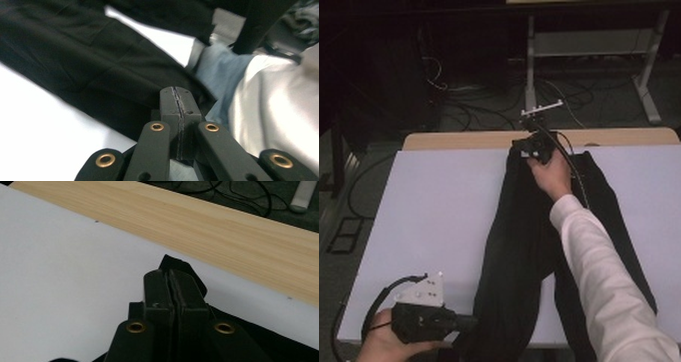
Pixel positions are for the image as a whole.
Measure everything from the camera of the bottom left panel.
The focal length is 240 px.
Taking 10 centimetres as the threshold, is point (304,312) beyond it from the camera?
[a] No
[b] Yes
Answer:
b
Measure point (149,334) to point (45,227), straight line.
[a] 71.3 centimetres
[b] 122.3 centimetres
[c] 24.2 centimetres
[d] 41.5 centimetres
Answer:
c
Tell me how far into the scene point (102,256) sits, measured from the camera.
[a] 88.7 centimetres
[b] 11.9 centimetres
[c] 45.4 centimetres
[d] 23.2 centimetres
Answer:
d
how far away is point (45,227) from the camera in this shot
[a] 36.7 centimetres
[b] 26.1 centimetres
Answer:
b
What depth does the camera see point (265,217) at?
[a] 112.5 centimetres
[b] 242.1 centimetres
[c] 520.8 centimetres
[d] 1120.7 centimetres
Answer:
a
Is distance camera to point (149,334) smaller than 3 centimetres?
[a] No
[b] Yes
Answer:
a
